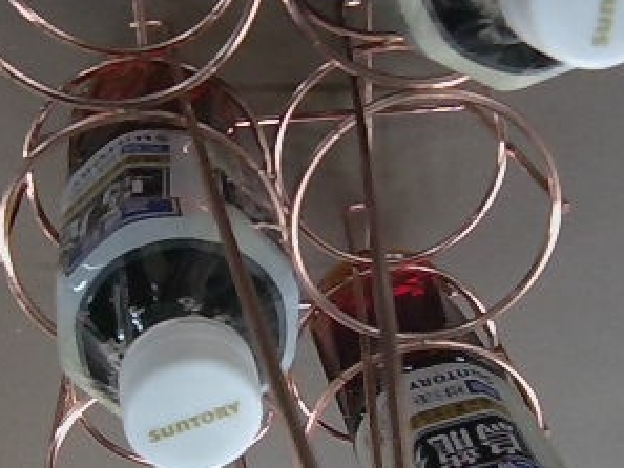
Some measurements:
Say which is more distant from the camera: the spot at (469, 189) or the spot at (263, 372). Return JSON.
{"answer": "spot at (469, 189)"}
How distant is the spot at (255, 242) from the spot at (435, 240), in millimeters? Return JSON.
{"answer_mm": 191}
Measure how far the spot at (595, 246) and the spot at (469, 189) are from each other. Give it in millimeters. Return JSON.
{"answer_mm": 70}
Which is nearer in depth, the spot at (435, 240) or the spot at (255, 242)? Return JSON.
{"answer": "spot at (255, 242)"}
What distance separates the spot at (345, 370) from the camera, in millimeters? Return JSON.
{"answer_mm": 421}
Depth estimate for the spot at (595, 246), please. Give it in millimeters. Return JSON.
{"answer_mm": 458}
